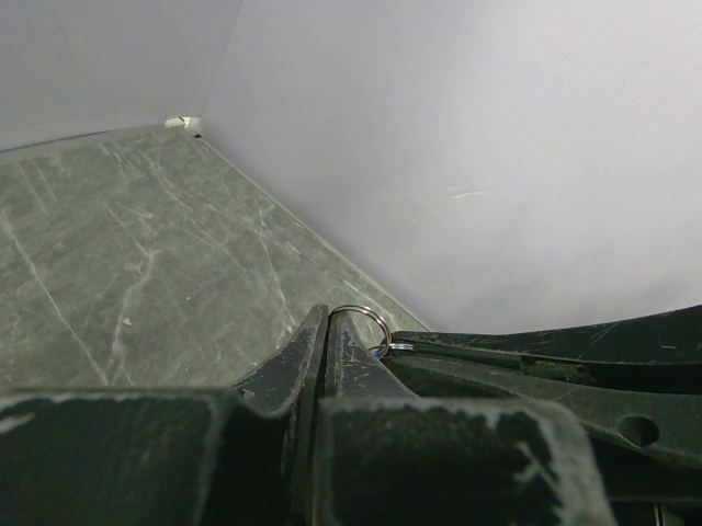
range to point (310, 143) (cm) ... 72
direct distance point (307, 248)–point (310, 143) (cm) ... 18
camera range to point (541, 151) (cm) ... 59
